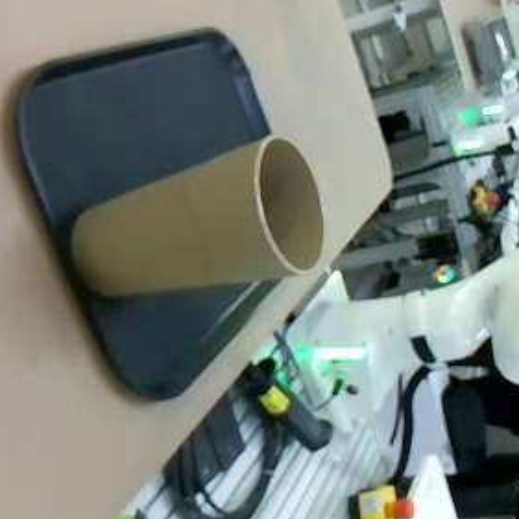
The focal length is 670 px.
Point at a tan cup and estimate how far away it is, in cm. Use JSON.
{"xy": [235, 218], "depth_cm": 35.7}
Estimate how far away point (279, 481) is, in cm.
89.2
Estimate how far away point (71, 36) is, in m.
0.442
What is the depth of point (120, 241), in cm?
40.0
